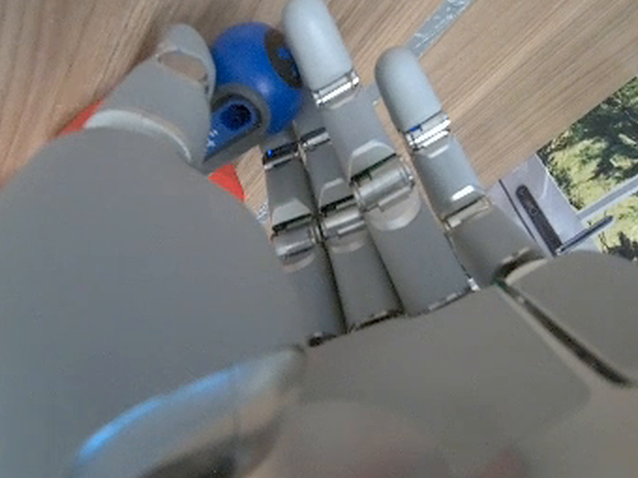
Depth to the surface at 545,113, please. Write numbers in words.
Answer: three hundred ninety-three millimetres
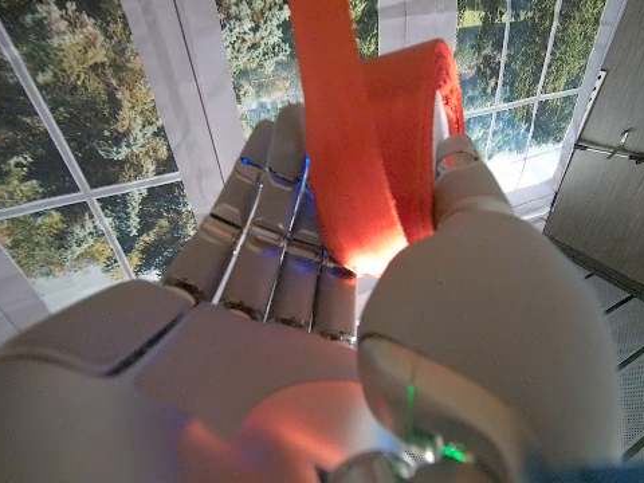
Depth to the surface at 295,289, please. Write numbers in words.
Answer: one hundred five millimetres
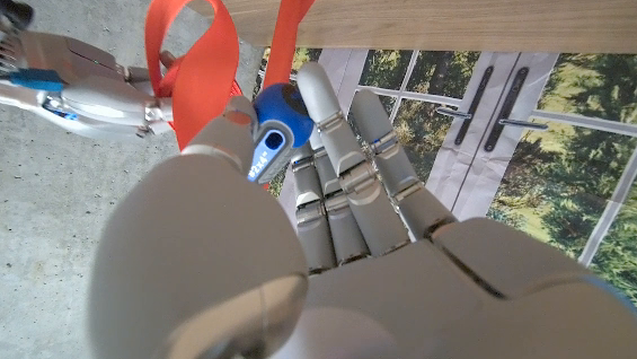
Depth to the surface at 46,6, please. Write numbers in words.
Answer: five hundred sixty-four millimetres
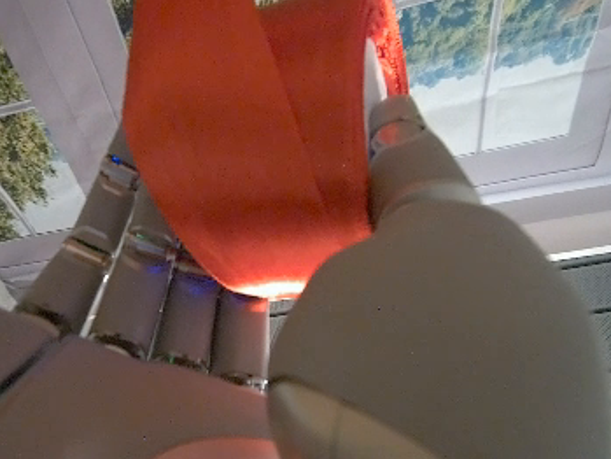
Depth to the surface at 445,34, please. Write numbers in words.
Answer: five hundred forty-one millimetres
